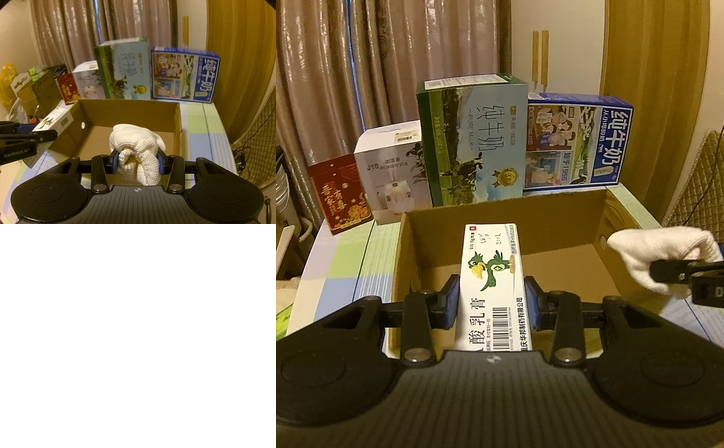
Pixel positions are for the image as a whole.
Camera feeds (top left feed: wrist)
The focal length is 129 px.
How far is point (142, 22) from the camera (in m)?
1.03
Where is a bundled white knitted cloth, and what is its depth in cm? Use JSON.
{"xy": [136, 146], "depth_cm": 11.6}
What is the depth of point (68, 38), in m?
1.16
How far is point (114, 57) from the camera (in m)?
0.44
